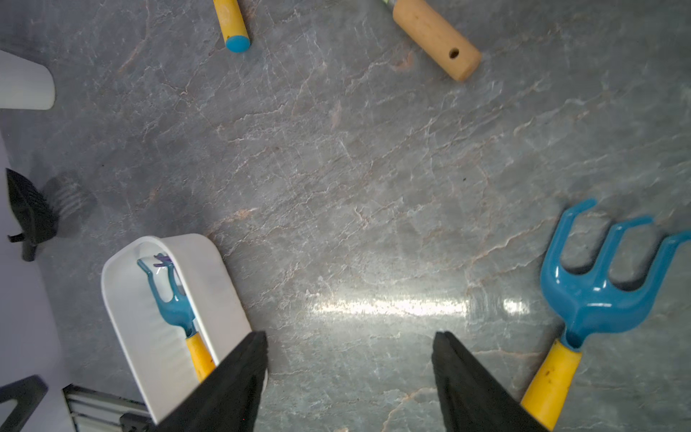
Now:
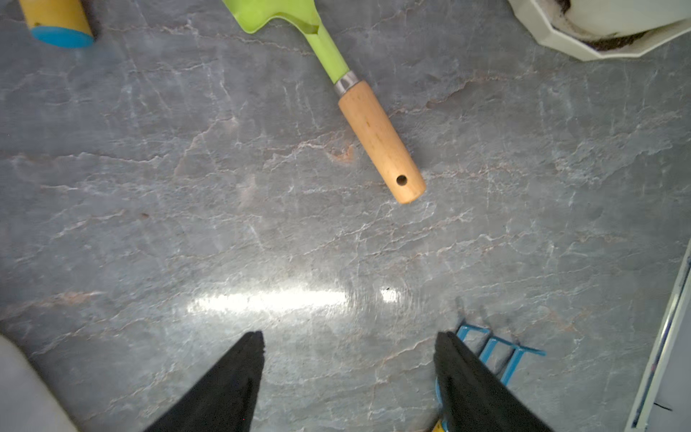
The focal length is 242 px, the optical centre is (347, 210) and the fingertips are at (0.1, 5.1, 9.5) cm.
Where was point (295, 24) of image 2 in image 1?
out of view
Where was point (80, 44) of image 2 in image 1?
[244, 46]
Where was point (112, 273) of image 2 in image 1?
[261, 193]
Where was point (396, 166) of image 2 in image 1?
[446, 42]
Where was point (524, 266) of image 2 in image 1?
[646, 126]
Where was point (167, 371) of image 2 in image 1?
[293, 269]
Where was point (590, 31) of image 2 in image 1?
out of view
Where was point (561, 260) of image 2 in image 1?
out of view
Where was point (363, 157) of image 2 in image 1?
[421, 58]
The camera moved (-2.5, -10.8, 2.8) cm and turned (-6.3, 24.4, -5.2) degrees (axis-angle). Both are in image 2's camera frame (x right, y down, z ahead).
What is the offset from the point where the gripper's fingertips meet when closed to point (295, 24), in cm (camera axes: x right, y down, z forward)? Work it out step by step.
Same point in image 1: out of view, so can't triangulate
Depth ≈ 15.2 cm
Right of the camera ≈ -3.2 cm
Down from the camera ≈ -10.9 cm
From the fingertips = (right, down, depth) − fingertips = (-3.2, -10.9, 15.2) − (0.1, 5.1, 9.5) = (-3.3, -16.0, 5.7) cm
Between the fingers? no
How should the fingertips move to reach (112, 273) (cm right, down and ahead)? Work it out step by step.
Same point in image 1: (261, 193)
Lens distortion: small
Corrected for the turn = (261, 193) rotated by (6.3, -24.4, 5.2) degrees = (114, 140)
Parallax in y = 140 − 273 = -133 px
Pixels from centre = 140 − 210 = -70 px
Depth = (focal length × move down − pixels from centre × move ahead) ÷ parallax = (242 × (-10.8) − (-70) × 2.8) ÷ (-133) = (-2613.6 − (-196)) ÷ (-133) = -2417.6 ÷ (-133) = 18.2 cm
Right of the camera ≈ -17.7 cm
Down from the camera ≈ 4.4 cm
From the fingertips = (right, down, depth) − fingertips = (-17.7, 4.4, 18.2) − (0.1, 5.1, 9.5) = (-17.8, -0.7, 8.7) cm
Between the fingers? no
